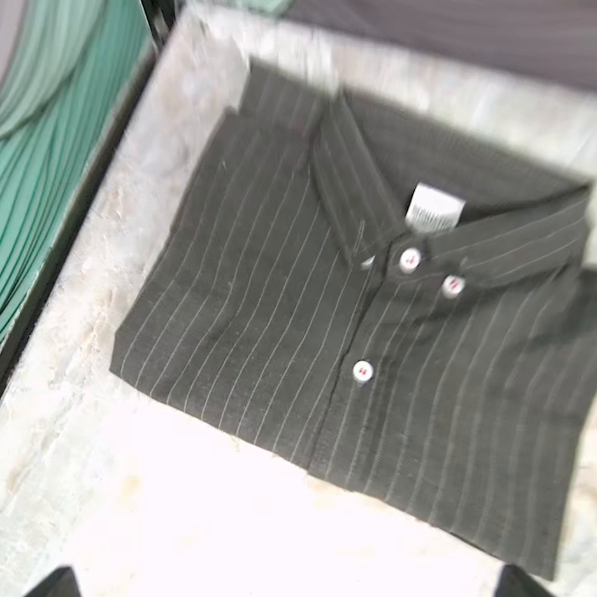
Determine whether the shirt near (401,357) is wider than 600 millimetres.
nope

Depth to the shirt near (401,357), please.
about 0.26 metres

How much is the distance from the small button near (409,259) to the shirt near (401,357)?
about 0.06 metres

